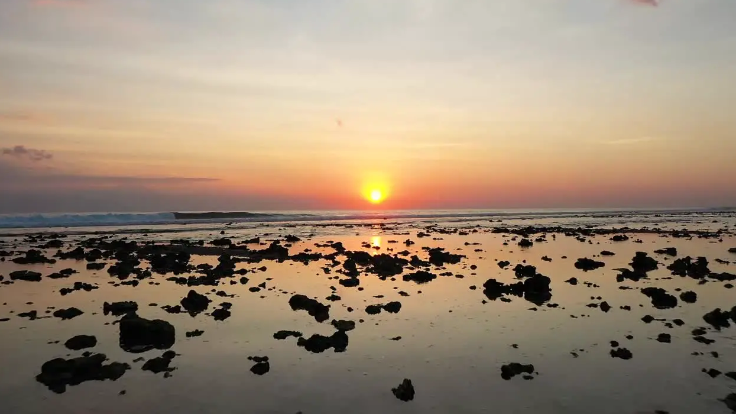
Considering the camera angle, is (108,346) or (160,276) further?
(160,276)

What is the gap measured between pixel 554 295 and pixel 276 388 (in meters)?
14.8

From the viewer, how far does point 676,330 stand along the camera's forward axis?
1554 centimetres

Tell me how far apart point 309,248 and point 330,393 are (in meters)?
37.0

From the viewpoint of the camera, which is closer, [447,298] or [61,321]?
[61,321]

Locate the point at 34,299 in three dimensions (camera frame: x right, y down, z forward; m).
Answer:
(-15.08, 4.19, 21.42)

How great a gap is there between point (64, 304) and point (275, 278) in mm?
10388

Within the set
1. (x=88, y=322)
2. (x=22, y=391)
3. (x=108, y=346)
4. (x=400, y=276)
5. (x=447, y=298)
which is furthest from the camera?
(x=400, y=276)

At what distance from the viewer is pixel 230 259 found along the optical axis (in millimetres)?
35323

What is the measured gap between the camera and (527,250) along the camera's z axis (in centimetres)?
4159

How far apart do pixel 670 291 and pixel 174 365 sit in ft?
69.5

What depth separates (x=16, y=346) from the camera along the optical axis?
1448 centimetres

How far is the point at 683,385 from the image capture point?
36.5ft

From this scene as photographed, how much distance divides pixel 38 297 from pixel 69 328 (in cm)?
738

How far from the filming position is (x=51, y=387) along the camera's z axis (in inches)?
444

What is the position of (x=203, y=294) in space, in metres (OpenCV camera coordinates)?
(-7.81, 4.18, 22.49)

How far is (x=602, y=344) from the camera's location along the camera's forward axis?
14.2 meters

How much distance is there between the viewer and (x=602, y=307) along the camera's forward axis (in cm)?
1847

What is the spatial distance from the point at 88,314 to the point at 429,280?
16156 mm

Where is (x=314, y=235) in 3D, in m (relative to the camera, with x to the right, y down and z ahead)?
(-7.72, 4.14, 67.95)

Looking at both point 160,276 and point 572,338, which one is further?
point 160,276

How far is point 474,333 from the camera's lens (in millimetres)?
15392

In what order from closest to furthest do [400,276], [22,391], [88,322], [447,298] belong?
[22,391] → [88,322] → [447,298] → [400,276]
